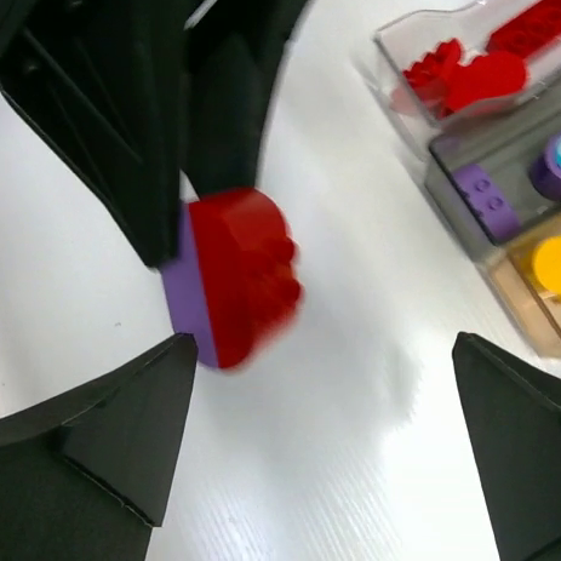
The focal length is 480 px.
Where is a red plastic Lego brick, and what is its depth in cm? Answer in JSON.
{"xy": [551, 16], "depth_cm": 35.0}
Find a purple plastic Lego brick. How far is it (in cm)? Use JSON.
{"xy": [188, 312], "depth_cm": 16.9}
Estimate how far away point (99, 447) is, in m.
0.086
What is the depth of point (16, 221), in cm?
37.5
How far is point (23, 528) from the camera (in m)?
0.065
